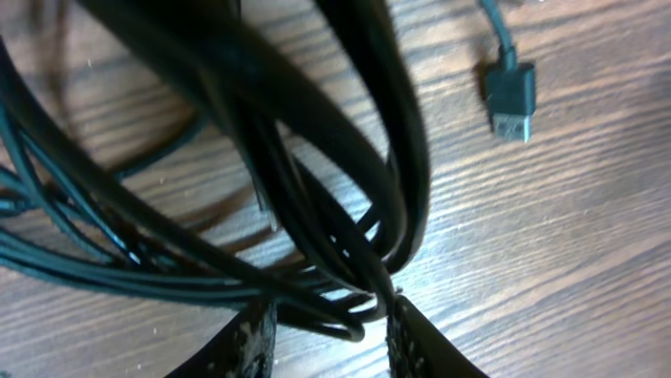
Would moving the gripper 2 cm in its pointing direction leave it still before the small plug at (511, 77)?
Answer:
Yes
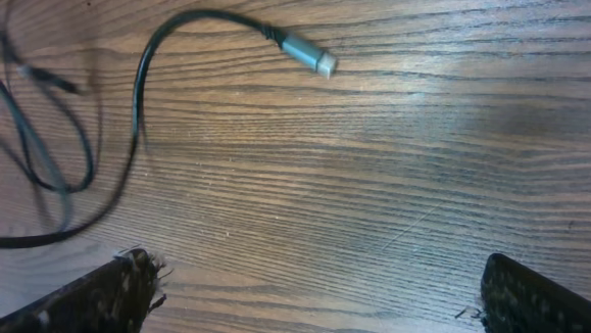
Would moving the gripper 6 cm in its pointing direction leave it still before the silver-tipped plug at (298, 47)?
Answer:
Yes
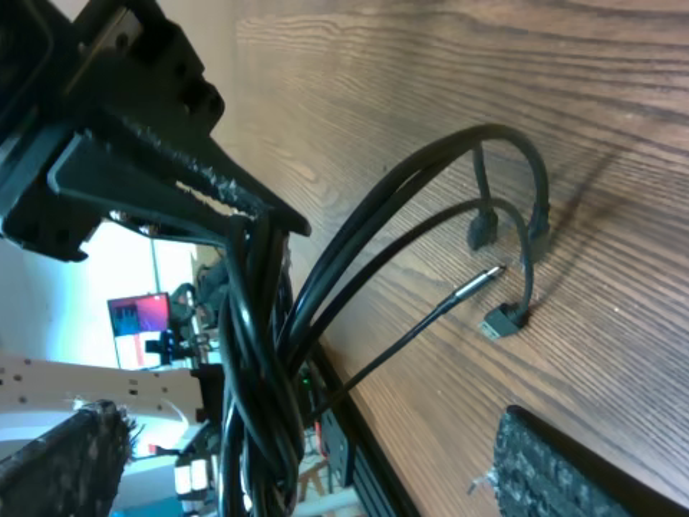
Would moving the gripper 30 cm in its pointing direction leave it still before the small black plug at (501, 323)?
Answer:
No
